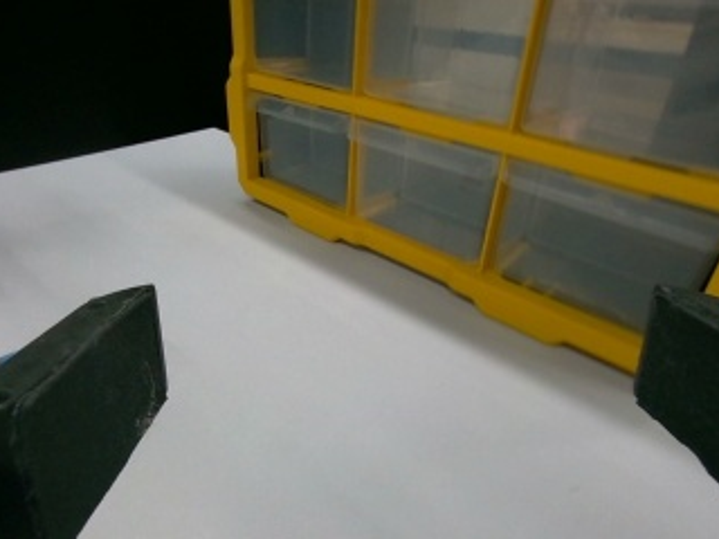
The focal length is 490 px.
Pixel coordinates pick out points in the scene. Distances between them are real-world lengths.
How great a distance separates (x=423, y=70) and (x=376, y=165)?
0.08m

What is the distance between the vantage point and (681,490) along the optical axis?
0.730ft

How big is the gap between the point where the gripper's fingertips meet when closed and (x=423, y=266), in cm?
25.0

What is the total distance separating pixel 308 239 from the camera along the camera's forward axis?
41.5 cm

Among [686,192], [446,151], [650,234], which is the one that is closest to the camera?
[686,192]

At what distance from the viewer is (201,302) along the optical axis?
0.33 m

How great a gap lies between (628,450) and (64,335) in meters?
0.26

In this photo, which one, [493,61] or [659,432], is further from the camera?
[493,61]

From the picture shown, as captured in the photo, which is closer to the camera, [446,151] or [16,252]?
[446,151]

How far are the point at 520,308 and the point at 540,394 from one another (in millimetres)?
60

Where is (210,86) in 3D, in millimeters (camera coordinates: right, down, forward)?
(-291, -357, 945)

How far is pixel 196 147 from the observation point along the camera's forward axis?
61.1 centimetres

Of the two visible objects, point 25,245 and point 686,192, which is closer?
point 686,192

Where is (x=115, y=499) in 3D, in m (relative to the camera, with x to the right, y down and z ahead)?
(-0.106, 0.100, 0.209)

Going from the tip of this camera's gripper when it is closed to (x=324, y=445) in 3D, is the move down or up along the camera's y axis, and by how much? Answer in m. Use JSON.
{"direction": "down", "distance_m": 0.079}

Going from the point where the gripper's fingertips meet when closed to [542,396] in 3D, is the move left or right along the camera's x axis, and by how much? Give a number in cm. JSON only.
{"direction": "right", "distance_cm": 9.4}

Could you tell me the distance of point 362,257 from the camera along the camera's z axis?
0.39m

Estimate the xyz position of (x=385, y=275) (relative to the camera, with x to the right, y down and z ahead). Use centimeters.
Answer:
(2.0, 0.4, 37.2)

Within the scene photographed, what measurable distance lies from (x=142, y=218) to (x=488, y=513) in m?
0.37

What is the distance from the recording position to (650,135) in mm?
242

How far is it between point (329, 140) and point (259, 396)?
0.700ft

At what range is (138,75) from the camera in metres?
0.85

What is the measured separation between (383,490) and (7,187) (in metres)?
0.49

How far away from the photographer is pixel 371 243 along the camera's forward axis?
38.4 cm

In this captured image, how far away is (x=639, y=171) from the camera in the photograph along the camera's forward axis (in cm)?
24.5

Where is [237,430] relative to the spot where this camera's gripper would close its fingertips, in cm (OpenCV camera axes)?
(-6.9, 7.4, 13.0)

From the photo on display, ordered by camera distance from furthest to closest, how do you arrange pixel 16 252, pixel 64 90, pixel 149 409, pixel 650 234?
1. pixel 64 90
2. pixel 16 252
3. pixel 650 234
4. pixel 149 409
